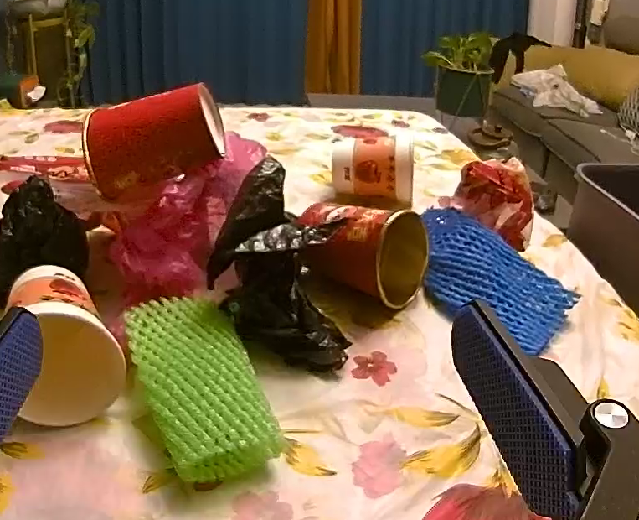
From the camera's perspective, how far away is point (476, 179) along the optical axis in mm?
418

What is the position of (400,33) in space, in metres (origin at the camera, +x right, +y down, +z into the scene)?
(0.585, -1.500, 3.183)

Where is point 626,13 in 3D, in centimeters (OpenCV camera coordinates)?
(204.9, -144.4, 257.3)

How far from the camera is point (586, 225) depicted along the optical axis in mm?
480

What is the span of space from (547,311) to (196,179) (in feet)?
0.916

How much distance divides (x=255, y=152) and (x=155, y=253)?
0.110 m

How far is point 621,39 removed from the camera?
2.466m

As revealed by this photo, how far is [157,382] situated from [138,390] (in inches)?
1.14

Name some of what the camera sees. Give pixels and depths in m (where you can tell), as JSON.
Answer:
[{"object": "green foam net", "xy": [198, 395]}, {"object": "tipped paper cup", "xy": [69, 356], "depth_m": 0.241}]

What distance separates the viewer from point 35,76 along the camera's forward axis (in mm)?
1945

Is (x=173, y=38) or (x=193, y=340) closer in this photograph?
(x=193, y=340)

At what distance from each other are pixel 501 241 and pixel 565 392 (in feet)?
1.110

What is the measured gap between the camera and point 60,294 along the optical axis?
24.9 centimetres

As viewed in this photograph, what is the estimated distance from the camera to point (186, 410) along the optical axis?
254 millimetres

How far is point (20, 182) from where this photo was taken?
1.063 ft

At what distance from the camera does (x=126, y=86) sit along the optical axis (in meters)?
3.147

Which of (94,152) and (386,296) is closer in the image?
(94,152)

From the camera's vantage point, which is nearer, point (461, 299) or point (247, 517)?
point (247, 517)
